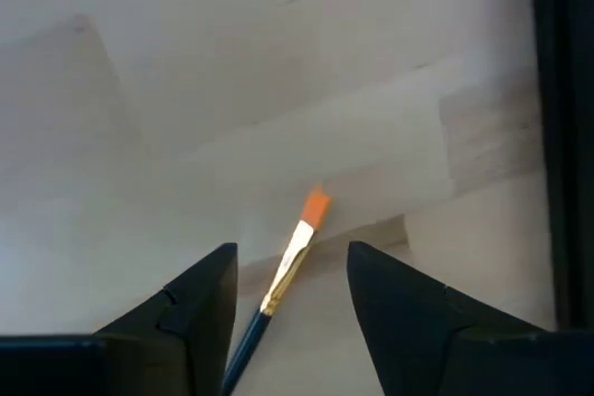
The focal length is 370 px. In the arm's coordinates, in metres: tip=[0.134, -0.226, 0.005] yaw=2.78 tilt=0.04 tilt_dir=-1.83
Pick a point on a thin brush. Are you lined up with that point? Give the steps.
Thin brush: at (285, 272)
Where the gripper would land: (298, 239)
Gap right in the image ≈ -0.004 m
Gap up in the image ≈ -0.012 m
Image right, in the arm's axes = (cos(yaw), sin(yaw)) = (cos(2.78), sin(2.78)) = (-0.935, 0.354)
Image up, in the arm's axes = (-sin(yaw), cos(yaw)) = (-0.354, -0.935)
Move = gap right * image right + gap up * image up = -0.004 * (-0.935, 0.354) + (-0.012) * (-0.354, -0.935) = (0.008, 0.010) m
Target = tip + move = (0.134, -0.226) + (0.008, 0.010) = (0.142, -0.216) m
Distance to move = sqrt(0.008^2 + 0.010^2) = 0.013 m
Lined up (within 0.02 m)? 0.013 < 0.02, so yes
